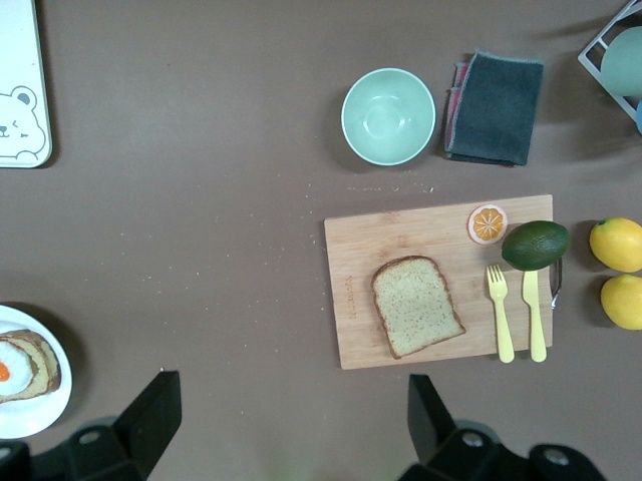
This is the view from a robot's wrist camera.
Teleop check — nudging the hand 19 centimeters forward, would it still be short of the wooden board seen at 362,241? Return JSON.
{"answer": true}

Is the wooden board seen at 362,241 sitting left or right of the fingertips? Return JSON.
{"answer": "right"}

